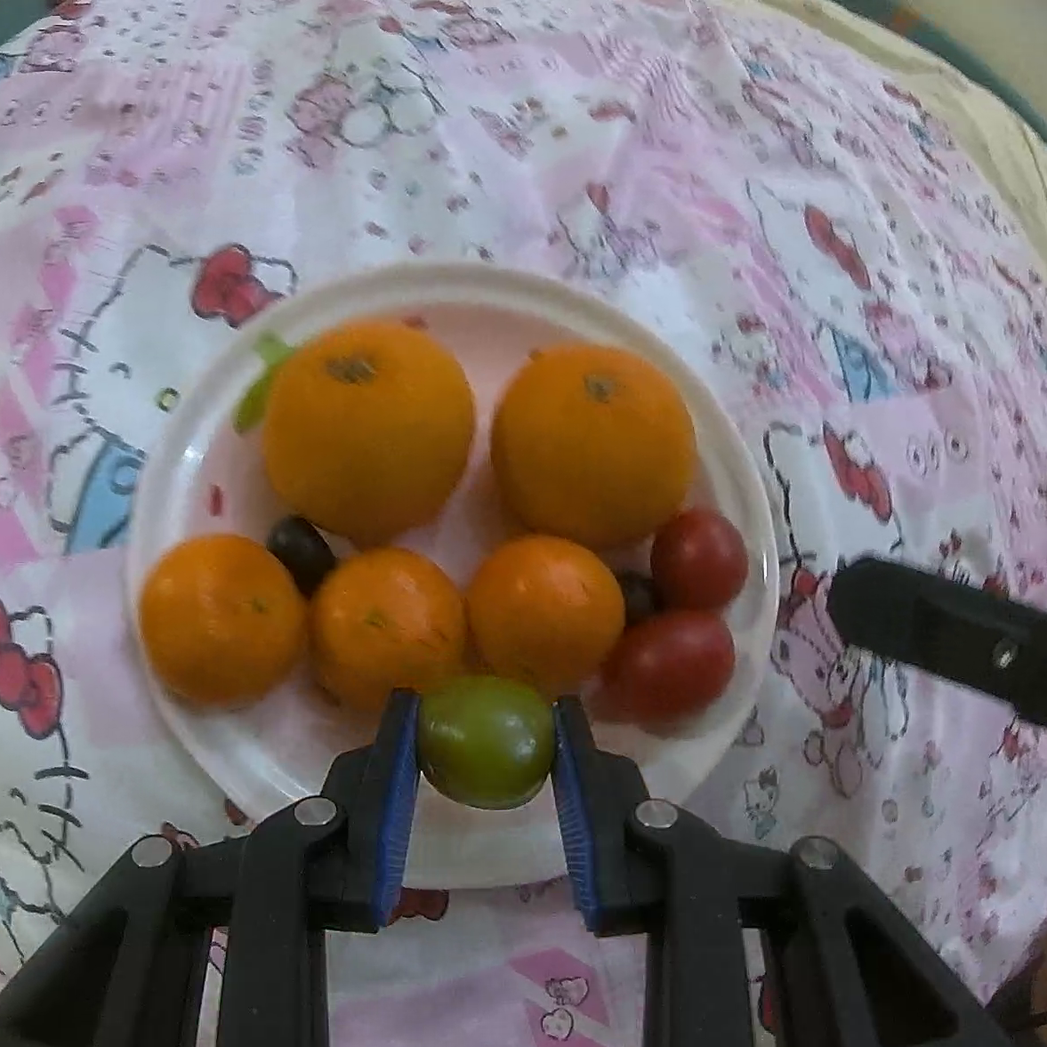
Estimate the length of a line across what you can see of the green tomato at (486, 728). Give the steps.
Physical span ≈ 2.8 cm
Opposite edges: (486, 676), (486, 809)
Span in the image = 809 - 676 = 133 px
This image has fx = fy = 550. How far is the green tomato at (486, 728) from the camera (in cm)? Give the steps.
Distance from the camera = focal length * physical span / span in the image = 550 * 2.8 / 133 = 11.6 cm
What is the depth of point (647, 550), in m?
0.168
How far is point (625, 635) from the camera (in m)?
0.149
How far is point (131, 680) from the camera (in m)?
0.136
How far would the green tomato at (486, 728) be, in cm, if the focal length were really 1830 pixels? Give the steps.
Distance from the camera = focal length * physical span / span in the image = 1830 * 2.8 / 133 = 38.5 cm
